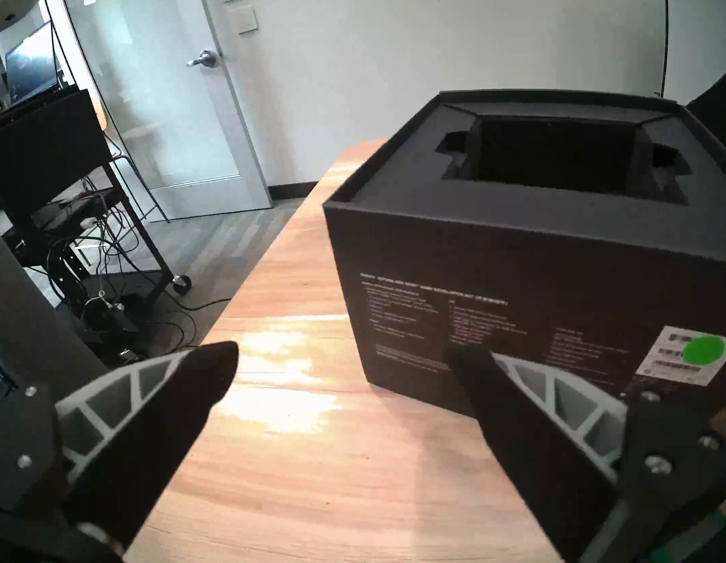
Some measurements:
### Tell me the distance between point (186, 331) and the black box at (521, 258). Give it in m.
1.530

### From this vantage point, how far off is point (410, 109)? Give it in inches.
68.7

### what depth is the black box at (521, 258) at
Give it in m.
0.125

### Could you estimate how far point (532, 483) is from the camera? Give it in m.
0.069

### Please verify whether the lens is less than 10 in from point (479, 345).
yes

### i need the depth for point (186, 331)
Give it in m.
1.384

